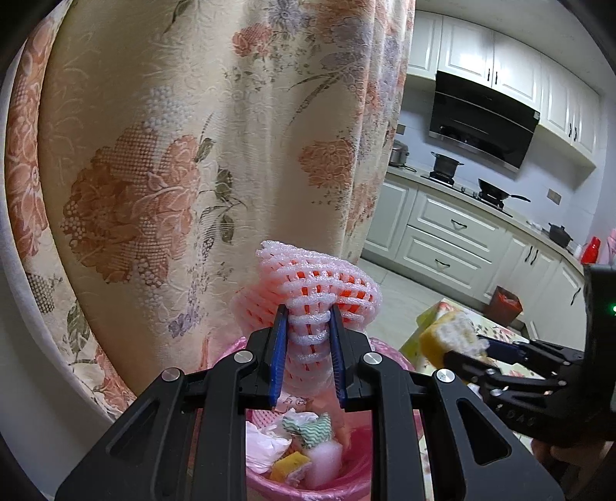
> closest to cam between pixel x=156, y=141 and pixel x=371, y=120?
The closer one is pixel x=156, y=141.
> closest to cam between pixel x=143, y=381 and pixel x=449, y=294?
The closer one is pixel x=143, y=381.
> closest to cam between pixel x=343, y=143 and pixel x=157, y=343?
The closer one is pixel x=157, y=343.
> depth of pixel x=297, y=372
No need to be exact.
It's roughly 0.11 m from the lens.
> Distance between pixel x=371, y=120 and pixel x=156, y=141 please
No need to be exact.
About 0.37 m apart.
